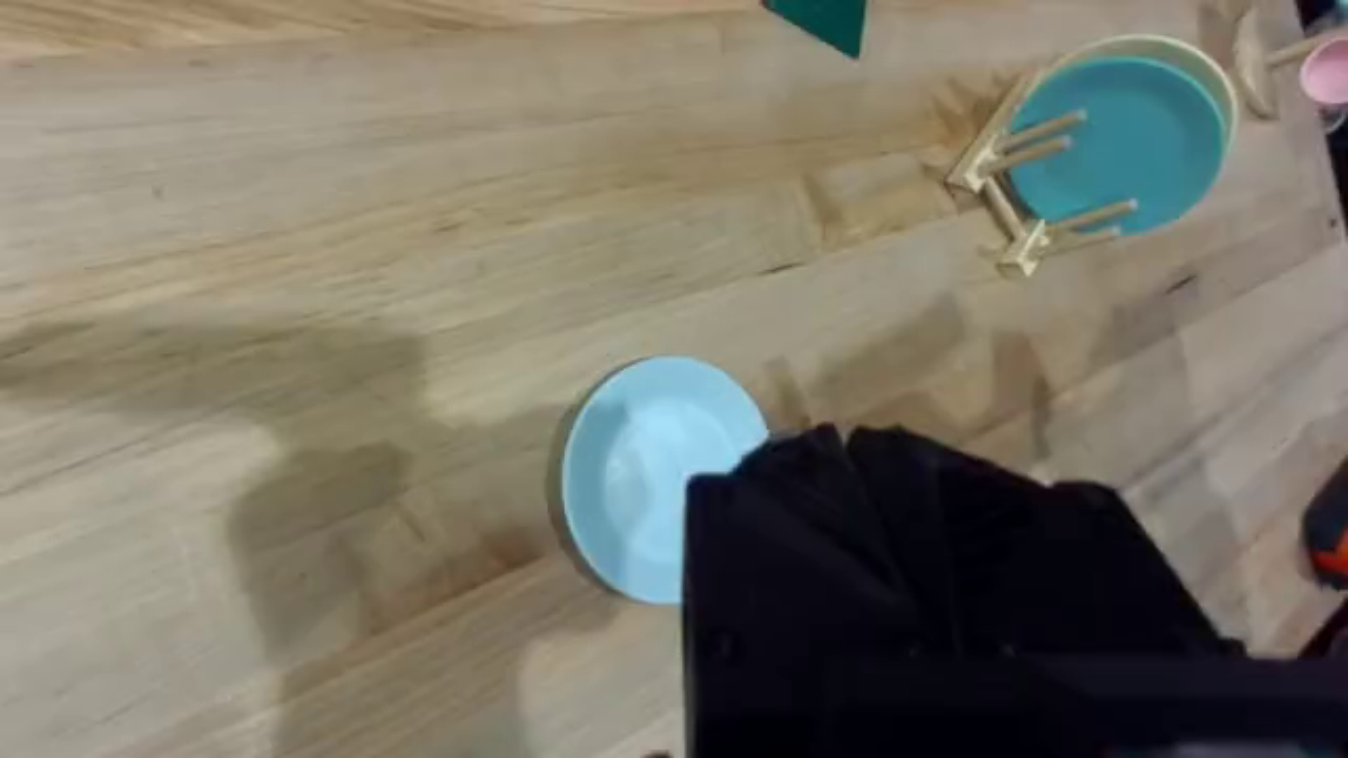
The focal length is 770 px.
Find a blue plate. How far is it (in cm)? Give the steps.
Position in the image: (666, 428)
Endpoints: (594, 571), (704, 364)
Span in pixels = sqrt((704 - 594)^2 + (571 - 364)^2) = 234 px
True span ≈ 11.0 cm
Depth = focal length * true span / span in pixels = 770 * 11.0 / 234 = 36.2 cm
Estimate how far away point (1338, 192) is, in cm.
80.9
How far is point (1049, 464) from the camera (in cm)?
51.5
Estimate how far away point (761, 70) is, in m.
0.416
